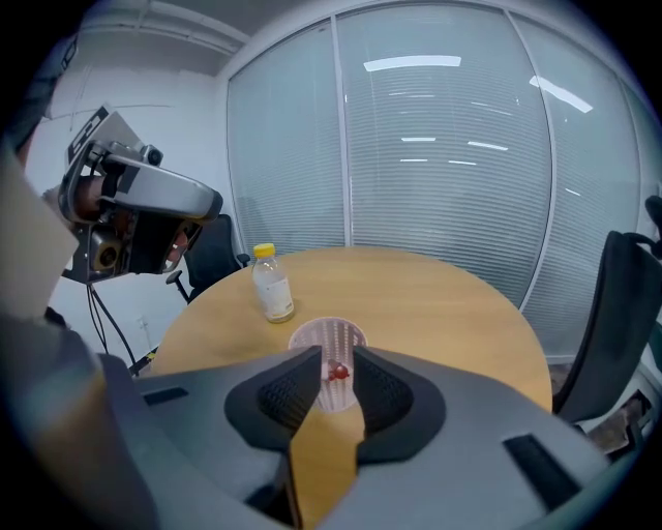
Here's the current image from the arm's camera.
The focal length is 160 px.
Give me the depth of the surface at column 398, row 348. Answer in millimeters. About 255 millimeters from the camera.
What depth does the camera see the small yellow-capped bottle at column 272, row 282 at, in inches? Maybe 11.8 inches.
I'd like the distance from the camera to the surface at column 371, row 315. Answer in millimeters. The depth is 347 millimeters.
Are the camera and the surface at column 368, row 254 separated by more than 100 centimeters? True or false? False
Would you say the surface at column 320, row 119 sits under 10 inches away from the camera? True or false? False
